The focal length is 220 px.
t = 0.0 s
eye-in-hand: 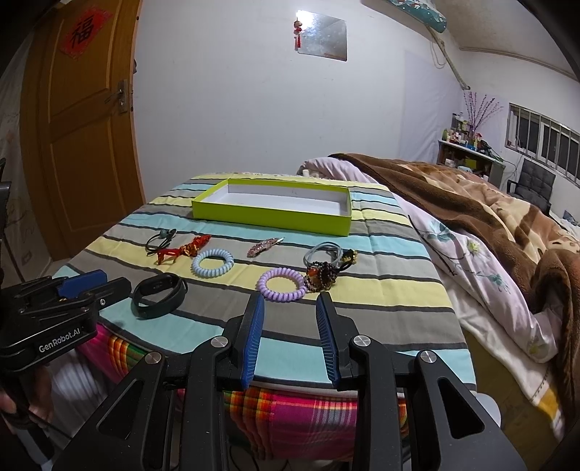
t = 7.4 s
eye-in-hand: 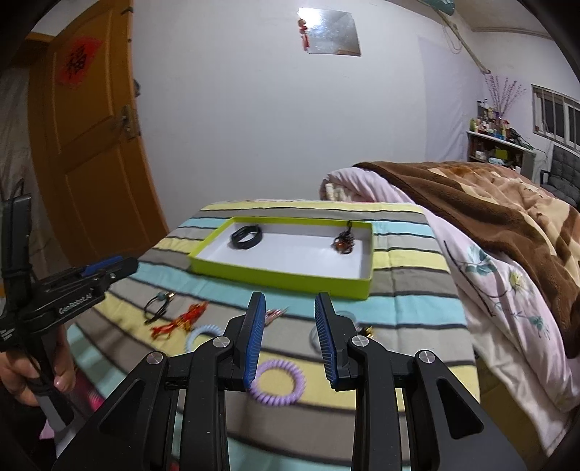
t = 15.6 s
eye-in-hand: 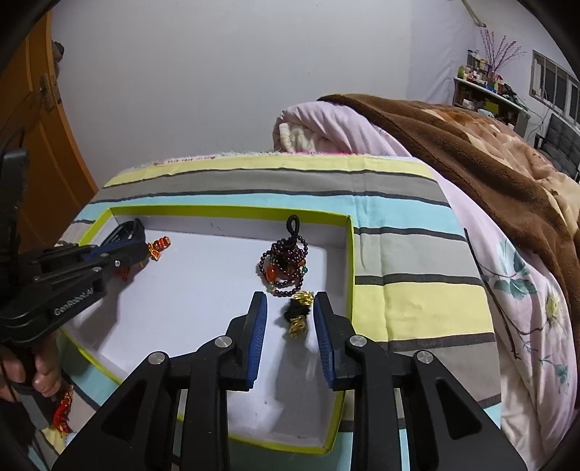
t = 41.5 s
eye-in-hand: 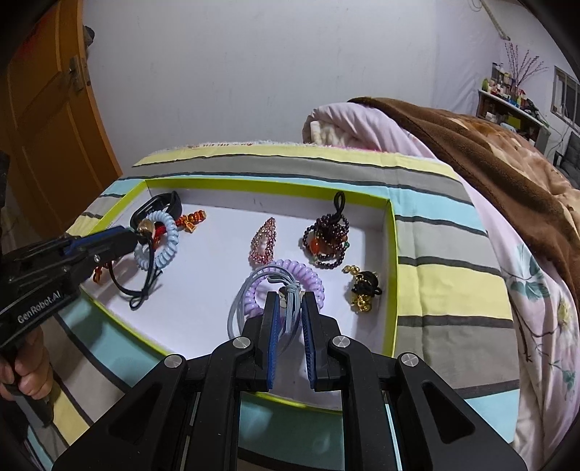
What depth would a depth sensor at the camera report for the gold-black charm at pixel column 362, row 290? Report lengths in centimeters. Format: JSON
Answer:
{"result_cm": 13.1}
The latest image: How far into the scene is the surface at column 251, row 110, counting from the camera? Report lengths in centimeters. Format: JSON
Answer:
{"result_cm": 103.0}
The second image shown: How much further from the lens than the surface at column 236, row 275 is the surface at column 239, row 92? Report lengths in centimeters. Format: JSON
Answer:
{"result_cm": 77.4}
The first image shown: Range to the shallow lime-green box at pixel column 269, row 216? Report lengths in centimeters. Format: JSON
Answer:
{"result_cm": 34.6}
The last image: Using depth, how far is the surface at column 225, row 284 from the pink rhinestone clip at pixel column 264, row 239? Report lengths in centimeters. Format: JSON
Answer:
{"result_cm": 4.6}
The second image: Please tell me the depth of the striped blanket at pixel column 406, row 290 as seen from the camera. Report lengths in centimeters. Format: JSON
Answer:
{"result_cm": 25.6}
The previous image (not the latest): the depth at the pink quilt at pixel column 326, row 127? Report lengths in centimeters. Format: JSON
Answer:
{"result_cm": 43.7}
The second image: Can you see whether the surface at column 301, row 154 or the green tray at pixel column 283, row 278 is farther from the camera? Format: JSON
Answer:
{"result": "surface at column 301, row 154"}
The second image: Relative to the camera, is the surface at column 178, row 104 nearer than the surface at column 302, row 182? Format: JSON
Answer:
{"result": true}
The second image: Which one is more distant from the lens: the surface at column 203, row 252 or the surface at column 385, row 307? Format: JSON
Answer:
{"result": "surface at column 203, row 252"}
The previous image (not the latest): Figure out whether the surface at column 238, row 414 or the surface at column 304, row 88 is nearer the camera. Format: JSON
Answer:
{"result": "surface at column 238, row 414"}
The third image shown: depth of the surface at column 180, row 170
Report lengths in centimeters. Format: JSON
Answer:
{"result_cm": 30.2}
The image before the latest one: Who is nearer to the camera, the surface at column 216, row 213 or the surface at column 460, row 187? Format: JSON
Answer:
{"result": "surface at column 216, row 213"}
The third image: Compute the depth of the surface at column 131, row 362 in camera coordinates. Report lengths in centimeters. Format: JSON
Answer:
{"result_cm": 11.7}
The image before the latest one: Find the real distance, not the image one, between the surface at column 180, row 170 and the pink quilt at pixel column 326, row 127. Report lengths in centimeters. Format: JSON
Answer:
{"result_cm": 31.8}
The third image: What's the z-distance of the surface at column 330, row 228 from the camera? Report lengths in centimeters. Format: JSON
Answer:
{"result_cm": 16.5}
